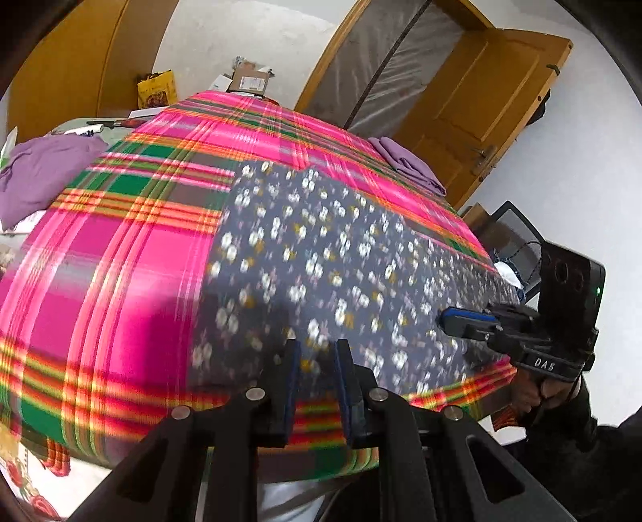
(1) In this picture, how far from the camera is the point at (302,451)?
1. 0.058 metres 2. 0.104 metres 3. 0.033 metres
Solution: 2
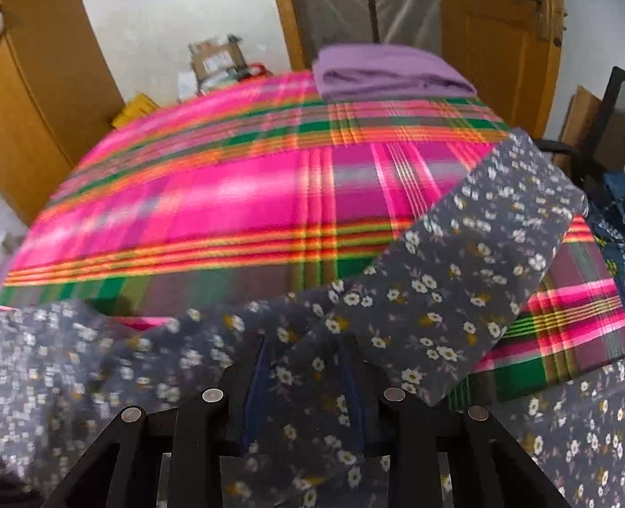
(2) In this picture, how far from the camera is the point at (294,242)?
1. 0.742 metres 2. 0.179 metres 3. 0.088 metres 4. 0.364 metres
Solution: 2
